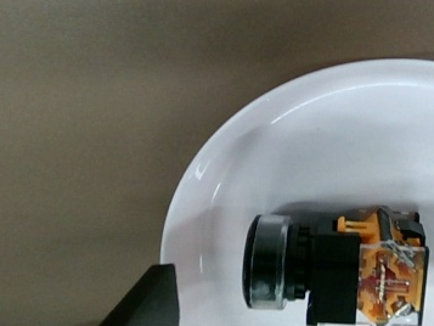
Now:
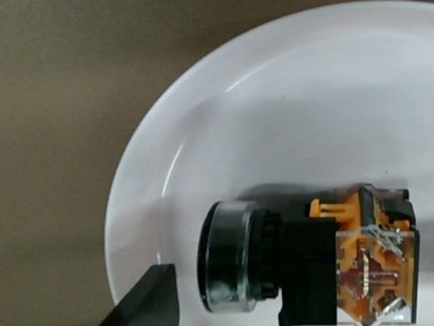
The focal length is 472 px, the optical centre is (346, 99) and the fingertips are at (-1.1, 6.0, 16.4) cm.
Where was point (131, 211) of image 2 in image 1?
[185, 220]
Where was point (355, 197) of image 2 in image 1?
[374, 217]
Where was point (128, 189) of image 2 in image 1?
[184, 202]
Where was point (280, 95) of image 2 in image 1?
[315, 128]
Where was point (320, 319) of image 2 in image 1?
[342, 318]
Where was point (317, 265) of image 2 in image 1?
[343, 271]
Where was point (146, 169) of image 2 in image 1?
[199, 186]
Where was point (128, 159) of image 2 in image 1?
[188, 176]
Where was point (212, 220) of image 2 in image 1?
[256, 230]
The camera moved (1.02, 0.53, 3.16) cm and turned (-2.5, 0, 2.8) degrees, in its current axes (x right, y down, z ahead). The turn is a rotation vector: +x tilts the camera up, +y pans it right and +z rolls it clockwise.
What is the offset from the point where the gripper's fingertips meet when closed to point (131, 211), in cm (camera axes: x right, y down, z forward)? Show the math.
In image 1: (185, 220)
Lens distortion: small
Without the rotation = (185, 220) rotated by (2.5, 0, -2.8) degrees = (192, 206)
Shift in x = 192 - 131 = 61 px
Pixels from centre = 192 - 346 = -154 px
Depth = (focal length · move right - pixels from centre · move ahead) / shift = (472 · 1.02 - (-154) · 3.16) / 61 = (481.44 - (-486.64)) / 61 = 968.08 / 61 = 15.9 cm
Right of the camera = (x - centre x) · depth / focal length = (131 - 346) · 15.9 / 472 = -7.2 cm
Down from the camera = (y - centre y) · depth / focal length = (211 - 99) · 15.9 / 472 = 3.8 cm
Offset = (right, down, depth) - fingertips = (-7.2, 3.8, 15.9) - (-1.1, 6.0, 16.4) = (-6.1, -2.2, -0.5) cm
If I closed now, would that point be between the fingertips? no
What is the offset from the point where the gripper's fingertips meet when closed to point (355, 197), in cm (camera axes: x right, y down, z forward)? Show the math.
In image 1: (374, 217)
Lens distortion: small
Without the rotation = (374, 217) rotated by (2.5, 0, -2.8) degrees = (379, 194)
Shift in x = 379 - 355 = 24 px
Pixels from centre = 379 - 346 = 33 px
Depth = (focal length · move right - pixels from centre · move ahead) / shift = (472 · 1.02 - 33 · 3.16) / 24 = (481.44 - 104.28) / 24 = 377.16 / 24 = 15.7 cm
Right of the camera = (x - centre x) · depth / focal length = (355 - 346) · 15.7 / 472 = 0.3 cm
Down from the camera = (y - centre y) · depth / focal length = (197 - 99) · 15.7 / 472 = 3.3 cm
Offset = (right, down, depth) - fingertips = (0.3, 3.3, 15.7) - (-1.1, 6.0, 16.4) = (1.4, -2.7, -0.7) cm
If I closed now, would that point be between the fingertips? no
